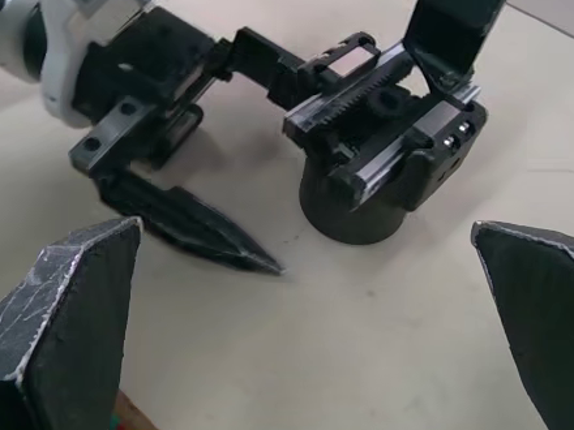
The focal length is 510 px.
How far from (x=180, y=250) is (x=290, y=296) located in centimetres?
4.8

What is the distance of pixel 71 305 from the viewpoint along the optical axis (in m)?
0.070

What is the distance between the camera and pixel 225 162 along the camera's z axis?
9.12 inches

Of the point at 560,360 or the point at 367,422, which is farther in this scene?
the point at 367,422

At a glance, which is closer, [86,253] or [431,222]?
[86,253]

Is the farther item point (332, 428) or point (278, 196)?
point (278, 196)

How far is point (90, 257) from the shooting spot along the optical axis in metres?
0.077

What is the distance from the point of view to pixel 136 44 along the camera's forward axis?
0.189 metres

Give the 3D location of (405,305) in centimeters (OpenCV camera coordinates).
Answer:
(4.5, 3.4, 20.1)

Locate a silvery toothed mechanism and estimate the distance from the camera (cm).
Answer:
(373, 115), 17.4 cm

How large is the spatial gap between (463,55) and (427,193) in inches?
1.95

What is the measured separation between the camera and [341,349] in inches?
7.48

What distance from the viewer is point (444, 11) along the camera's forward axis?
0.164 meters

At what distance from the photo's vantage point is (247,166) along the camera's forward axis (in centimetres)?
23.1

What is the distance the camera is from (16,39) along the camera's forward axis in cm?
19.9

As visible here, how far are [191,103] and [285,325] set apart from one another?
0.100m

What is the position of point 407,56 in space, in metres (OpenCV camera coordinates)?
(0.046, -0.060, 0.189)

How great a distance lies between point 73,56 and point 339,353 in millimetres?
145
